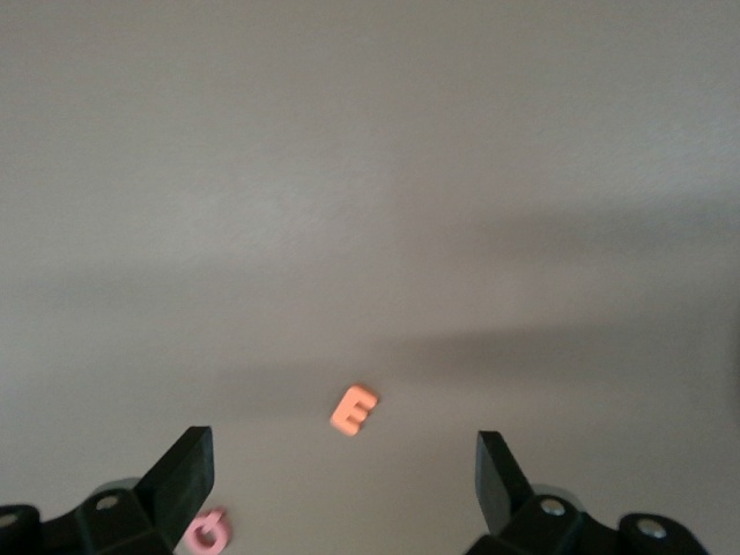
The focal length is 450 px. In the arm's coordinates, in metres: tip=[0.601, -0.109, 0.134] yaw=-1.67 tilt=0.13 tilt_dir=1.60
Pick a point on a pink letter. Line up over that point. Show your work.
Pink letter: pixel (206, 531)
Where the gripper would land: (385, 352)
Offset right in the image ~ -0.137 m
Offset up in the image ~ -0.139 m
Image right, in the arm's axes = (cos(yaw), sin(yaw)) = (cos(-1.67), sin(-1.67)) = (-0.099, -0.995)
Image up, in the arm's axes = (-sin(yaw), cos(yaw)) = (0.995, -0.099)
Move = offset right * image right + offset up * image up = -0.137 * (-0.099, -0.995) + (-0.139) * (0.995, -0.099) = (-0.125, 0.150) m
New position = tip + move = (0.601, -0.109) + (-0.125, 0.150) = (0.476, 0.041) m
Distance to move = sqrt((-0.125)**2 + 0.150**2) = 0.195 m
Lined up before moving (within 0.02 m)? 0.195 >= 0.02, so no
